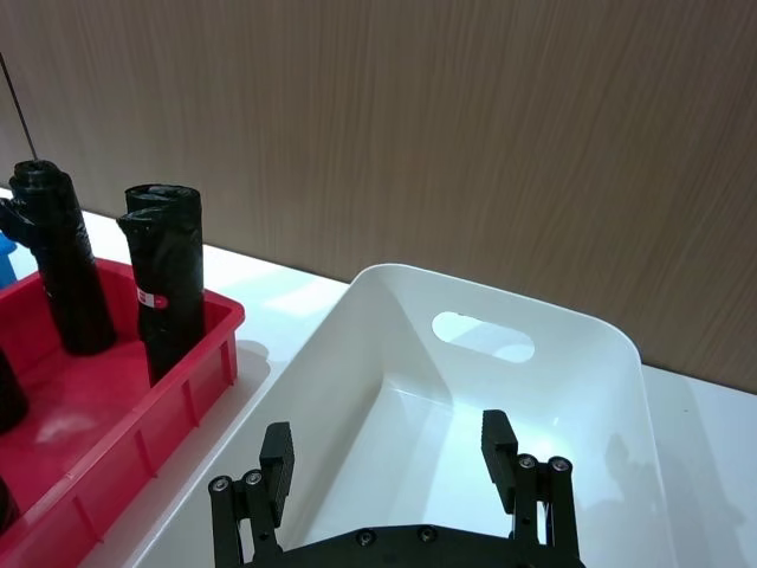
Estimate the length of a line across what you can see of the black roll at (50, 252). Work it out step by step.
Actual span ≈ 16.1 cm
Opposite edges: (22, 162), (83, 354)
Apparent span = sqrt((83 - 22)^2 + (354 - 162)^2) = 201 px
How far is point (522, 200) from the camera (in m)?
0.42
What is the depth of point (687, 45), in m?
0.32
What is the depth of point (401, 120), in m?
0.41
